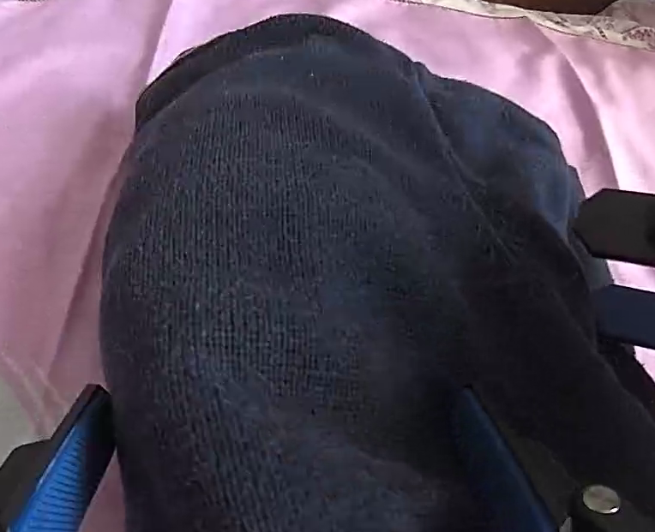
Report the depth value at the dark navy knitted garment at (325, 331). [centimetres]
=> 11.3 cm.
Which is farther from the spot the photo was taken from, point (219, 436) or point (485, 47)?
=> Point (485, 47).
i need the depth for point (378, 348)
[centimetres]
=> 11.7 cm.
Estimate depth: point (647, 139). [centimetres]
=> 27.8 cm.
